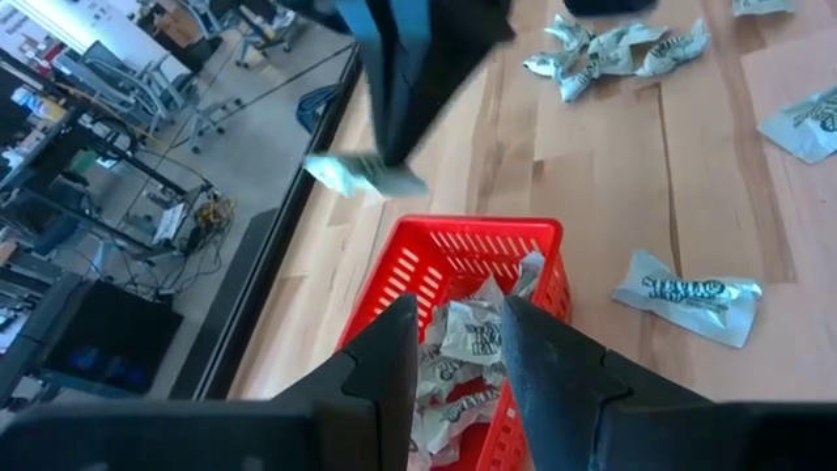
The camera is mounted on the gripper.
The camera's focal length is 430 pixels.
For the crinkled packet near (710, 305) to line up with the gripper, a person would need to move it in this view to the left.
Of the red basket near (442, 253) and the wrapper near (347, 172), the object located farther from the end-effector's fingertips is the red basket.
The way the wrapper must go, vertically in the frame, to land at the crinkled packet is down.
